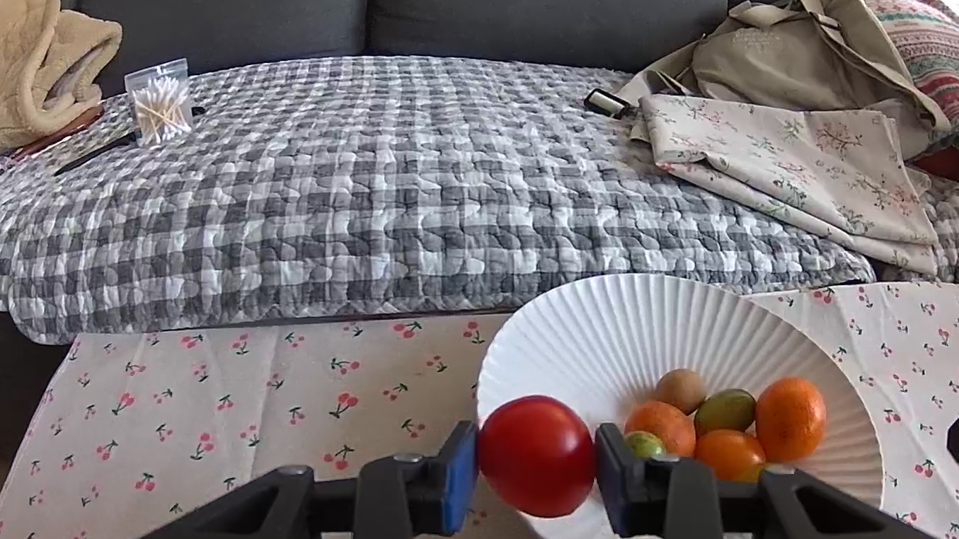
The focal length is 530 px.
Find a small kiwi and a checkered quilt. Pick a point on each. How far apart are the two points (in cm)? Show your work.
Small kiwi: at (680, 390), depth ≈ 27.6 cm
Checkered quilt: at (369, 203), depth ≈ 35.0 cm
Offset in the image plane ≈ 22.8 cm
Depth offset = 35.0 − 27.6 = 7.4 cm
Distance = √(offset in the image plane² + depth offset²) = √(22.8² + 7.4²) = 24.0 cm
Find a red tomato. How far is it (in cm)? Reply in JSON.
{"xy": [536, 458], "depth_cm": 14.0}
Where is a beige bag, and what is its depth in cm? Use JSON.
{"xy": [793, 47], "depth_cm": 60.8}
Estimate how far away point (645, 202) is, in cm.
39.6
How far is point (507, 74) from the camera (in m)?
0.673
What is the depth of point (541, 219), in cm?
36.9
